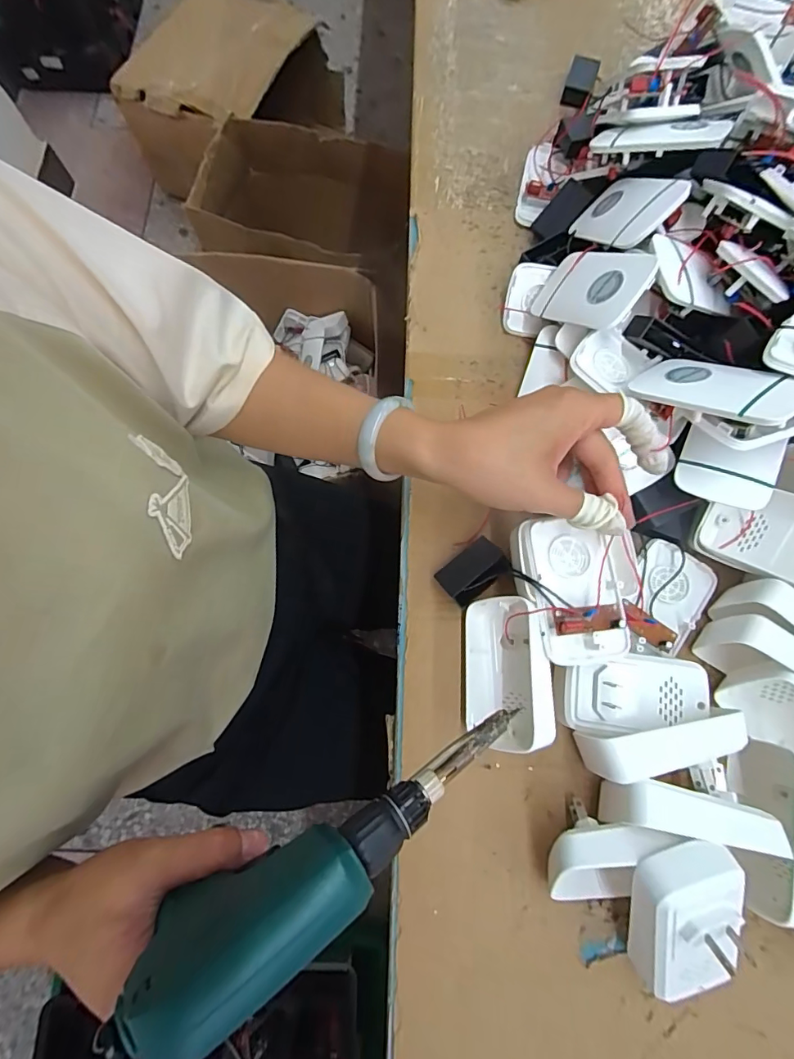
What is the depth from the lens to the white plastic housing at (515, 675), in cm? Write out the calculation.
Edge pixels: (503, 596), (514, 755)
Actual size across the line of sight: about 10.8 cm
Apparent size = sqrt((514 - 503)^2 + (755 - 596)^2) = 159 px
Focal length: about 470 px
Depth = focal length * actual size / apparent size = 470 * 10.8 / 159 = 31.9 cm
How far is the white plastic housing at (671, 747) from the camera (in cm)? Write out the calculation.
Edge pixels: (582, 761), (746, 733)
Actual size across the line of sight: about 10.8 cm
Apparent size = sqrt((746 - 582)^2 + (761 - 733)^2) = 166 px
Depth = focal length * actual size / apparent size = 470 * 10.8 / 166 = 30.6 cm
